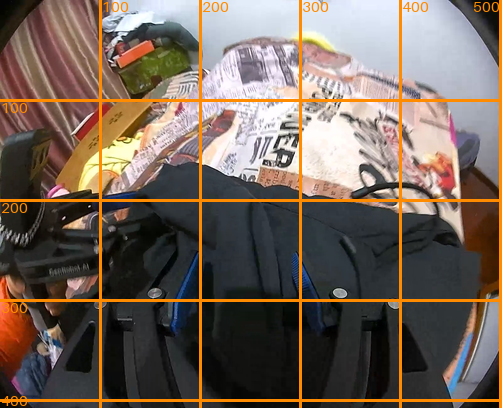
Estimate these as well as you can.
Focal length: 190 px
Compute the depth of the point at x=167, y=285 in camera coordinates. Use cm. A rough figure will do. 8
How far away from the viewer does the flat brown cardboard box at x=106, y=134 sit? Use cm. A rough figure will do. 57
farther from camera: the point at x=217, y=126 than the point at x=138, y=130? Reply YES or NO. NO
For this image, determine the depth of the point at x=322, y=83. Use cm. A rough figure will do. 38
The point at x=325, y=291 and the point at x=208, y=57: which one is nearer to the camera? point at x=325, y=291
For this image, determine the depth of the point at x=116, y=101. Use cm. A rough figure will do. 121
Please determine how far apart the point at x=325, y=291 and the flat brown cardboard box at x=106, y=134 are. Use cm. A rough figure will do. 83
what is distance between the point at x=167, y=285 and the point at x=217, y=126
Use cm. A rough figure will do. 39
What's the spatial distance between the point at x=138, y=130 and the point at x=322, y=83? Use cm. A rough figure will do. 65
